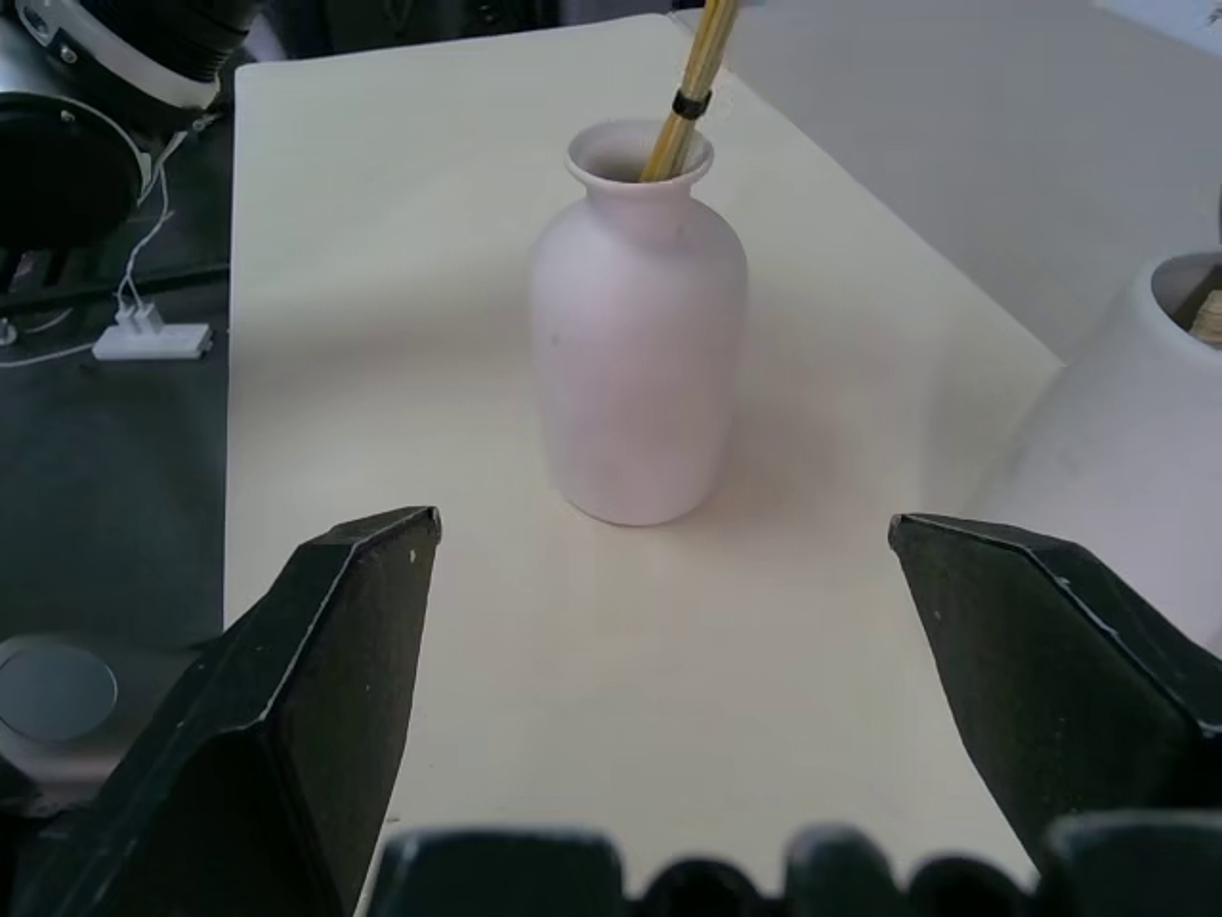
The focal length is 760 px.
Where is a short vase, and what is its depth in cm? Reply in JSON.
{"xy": [634, 344], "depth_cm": 24.0}
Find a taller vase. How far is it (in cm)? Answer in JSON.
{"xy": [1146, 440], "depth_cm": 18.5}
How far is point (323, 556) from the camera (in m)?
0.07
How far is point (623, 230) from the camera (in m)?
0.23
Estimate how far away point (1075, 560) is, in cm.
7.3
